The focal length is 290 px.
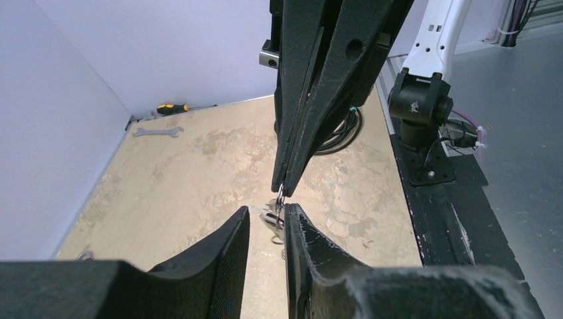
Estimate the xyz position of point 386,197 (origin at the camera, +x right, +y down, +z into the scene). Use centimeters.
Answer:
(16.9, 5.9, 48.2)

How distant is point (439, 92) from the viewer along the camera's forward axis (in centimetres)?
40.4

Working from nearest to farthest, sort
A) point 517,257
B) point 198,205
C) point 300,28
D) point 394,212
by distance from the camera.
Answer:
point 300,28
point 517,257
point 394,212
point 198,205

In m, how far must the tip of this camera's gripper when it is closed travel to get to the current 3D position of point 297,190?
0.393

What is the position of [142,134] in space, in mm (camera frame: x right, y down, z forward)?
(-407, -77, 804)

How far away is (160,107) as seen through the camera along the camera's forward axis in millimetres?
856

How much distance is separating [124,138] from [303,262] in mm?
881

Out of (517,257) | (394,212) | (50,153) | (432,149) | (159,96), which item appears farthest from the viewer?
(159,96)

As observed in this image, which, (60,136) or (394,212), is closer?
(394,212)

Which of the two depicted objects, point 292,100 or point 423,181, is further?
point 423,181

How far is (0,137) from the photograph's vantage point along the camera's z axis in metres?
0.561

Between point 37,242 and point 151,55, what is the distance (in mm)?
506

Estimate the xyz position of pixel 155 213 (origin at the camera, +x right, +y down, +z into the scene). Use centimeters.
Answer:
(-27.4, 10.8, 59.4)

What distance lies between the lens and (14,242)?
55.7cm

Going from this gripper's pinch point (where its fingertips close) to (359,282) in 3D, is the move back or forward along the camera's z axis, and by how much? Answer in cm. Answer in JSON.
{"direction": "back", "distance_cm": 11.4}

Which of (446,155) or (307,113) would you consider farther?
(446,155)

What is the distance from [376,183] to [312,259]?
17.73 inches

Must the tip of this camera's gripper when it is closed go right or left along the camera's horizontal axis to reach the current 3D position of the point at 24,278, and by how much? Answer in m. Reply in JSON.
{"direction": "left", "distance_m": 0.021}

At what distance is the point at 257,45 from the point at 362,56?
63.6cm

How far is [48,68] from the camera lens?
26.27 inches

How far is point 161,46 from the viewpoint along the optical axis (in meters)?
0.729

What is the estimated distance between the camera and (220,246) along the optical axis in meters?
0.089

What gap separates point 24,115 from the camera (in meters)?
0.606

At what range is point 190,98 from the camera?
85.2 cm

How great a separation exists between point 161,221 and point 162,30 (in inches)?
18.18

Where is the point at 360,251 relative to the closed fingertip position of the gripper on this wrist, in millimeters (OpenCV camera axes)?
(123, 113, 287)

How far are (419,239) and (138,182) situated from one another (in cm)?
60.8
